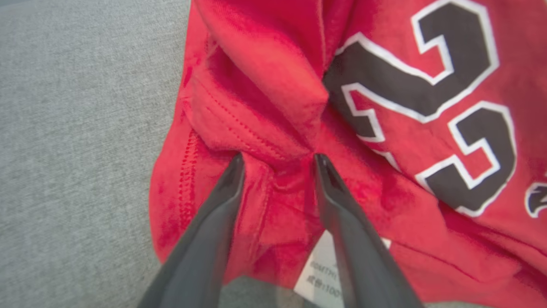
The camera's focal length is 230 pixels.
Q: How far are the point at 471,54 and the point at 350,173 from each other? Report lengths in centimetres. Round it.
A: 7 cm
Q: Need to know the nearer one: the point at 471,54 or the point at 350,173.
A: The point at 471,54
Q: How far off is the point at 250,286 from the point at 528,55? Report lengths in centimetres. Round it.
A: 13 cm
